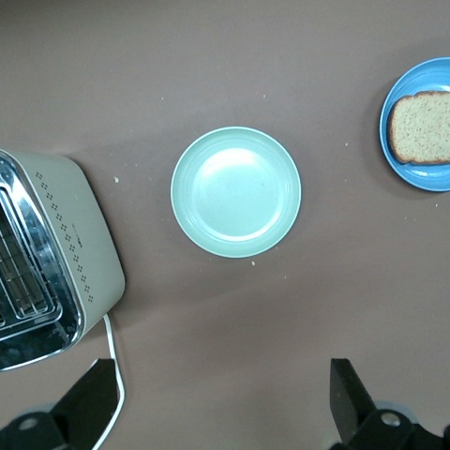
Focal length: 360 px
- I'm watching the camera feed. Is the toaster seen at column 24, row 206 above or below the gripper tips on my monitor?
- Above
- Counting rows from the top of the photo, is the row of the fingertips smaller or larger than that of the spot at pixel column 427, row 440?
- Smaller
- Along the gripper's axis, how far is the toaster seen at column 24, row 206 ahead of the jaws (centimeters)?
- Roughly 23.5 centimeters
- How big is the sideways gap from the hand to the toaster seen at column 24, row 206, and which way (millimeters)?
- 233 millimeters to the left
